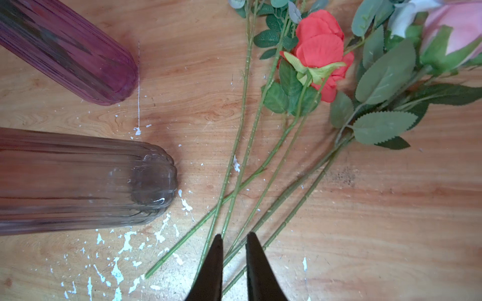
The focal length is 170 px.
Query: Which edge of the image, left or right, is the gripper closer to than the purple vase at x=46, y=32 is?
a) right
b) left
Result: a
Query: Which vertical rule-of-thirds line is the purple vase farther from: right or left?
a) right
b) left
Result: a
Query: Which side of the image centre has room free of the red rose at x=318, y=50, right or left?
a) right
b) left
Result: b
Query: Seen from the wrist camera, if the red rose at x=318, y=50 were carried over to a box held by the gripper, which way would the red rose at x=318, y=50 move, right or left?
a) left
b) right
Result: a
